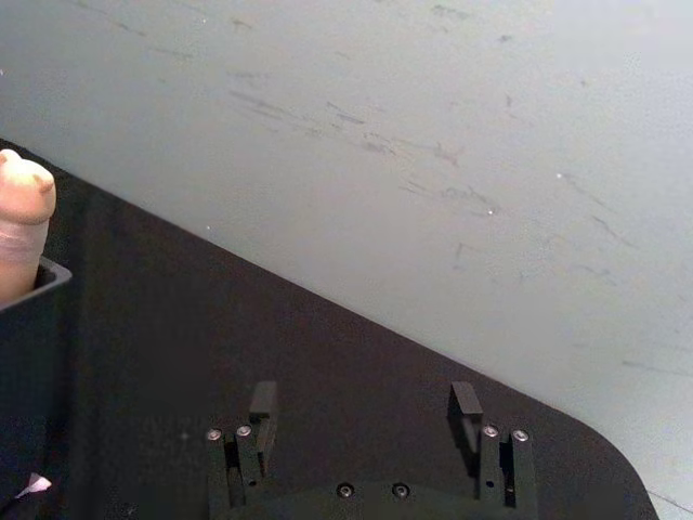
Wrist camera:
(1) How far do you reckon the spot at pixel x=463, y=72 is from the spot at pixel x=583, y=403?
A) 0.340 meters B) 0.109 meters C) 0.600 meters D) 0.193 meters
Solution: A
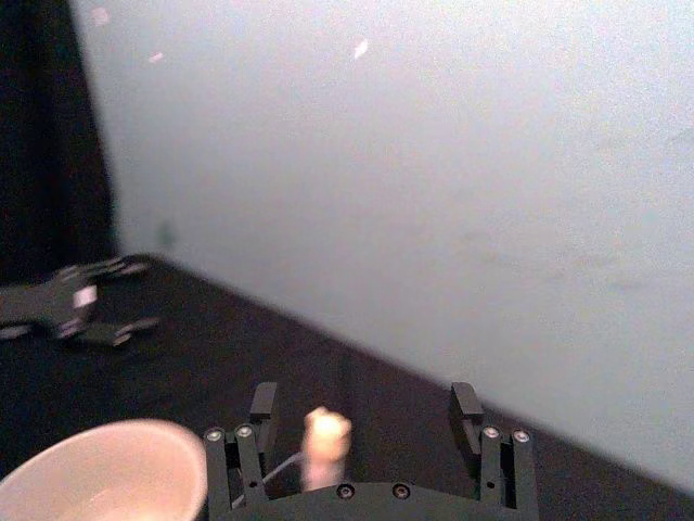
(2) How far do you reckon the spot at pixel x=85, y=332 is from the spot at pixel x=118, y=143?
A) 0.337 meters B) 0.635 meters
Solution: B
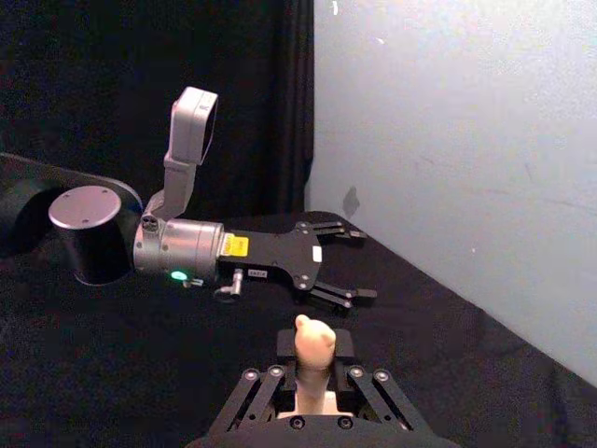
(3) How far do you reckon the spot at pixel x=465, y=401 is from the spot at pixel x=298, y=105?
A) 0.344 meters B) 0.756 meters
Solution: B
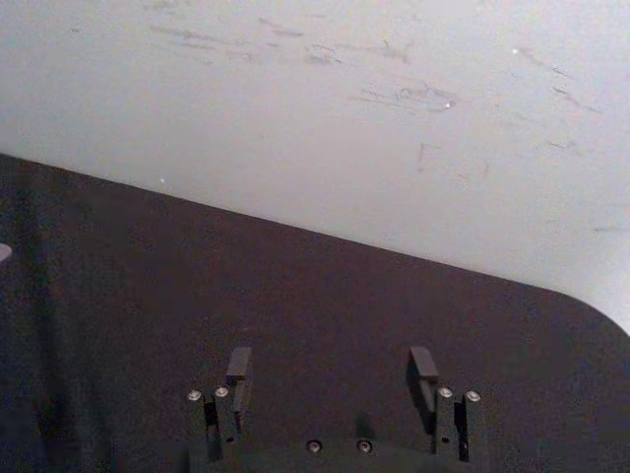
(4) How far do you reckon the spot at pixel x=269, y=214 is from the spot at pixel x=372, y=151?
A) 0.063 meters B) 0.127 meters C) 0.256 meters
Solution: B
